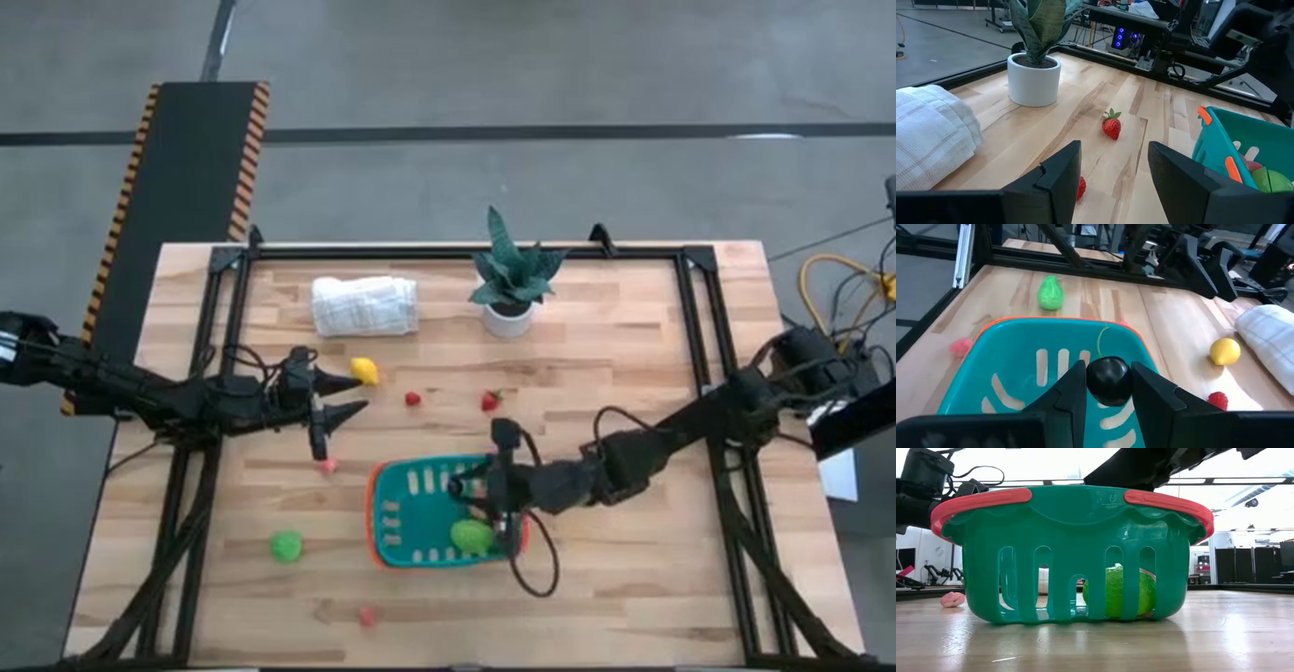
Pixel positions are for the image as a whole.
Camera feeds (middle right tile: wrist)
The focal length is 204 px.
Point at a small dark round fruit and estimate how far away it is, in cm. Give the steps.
Pixel: (1108, 379)
Edge pixels: (1110, 356), (1110, 406)
Size in pixels = 406 - 356 = 50 px
Physical size ~ 2.5 cm
Depth = focal length * physical size / size in pixels = 204 * 2.5 / 50 = 10.2 cm
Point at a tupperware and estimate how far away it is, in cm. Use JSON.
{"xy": [1033, 379], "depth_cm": 26.2}
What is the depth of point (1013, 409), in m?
0.233
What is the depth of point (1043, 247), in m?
0.581
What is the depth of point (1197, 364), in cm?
33.8
